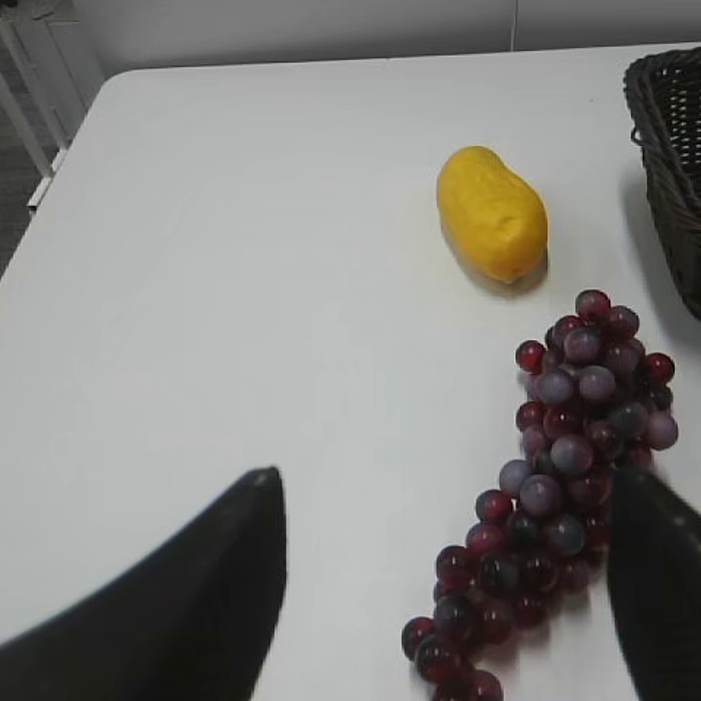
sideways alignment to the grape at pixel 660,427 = Right by 4.1 in
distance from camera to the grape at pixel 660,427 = 13.3 in
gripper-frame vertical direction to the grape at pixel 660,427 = Down
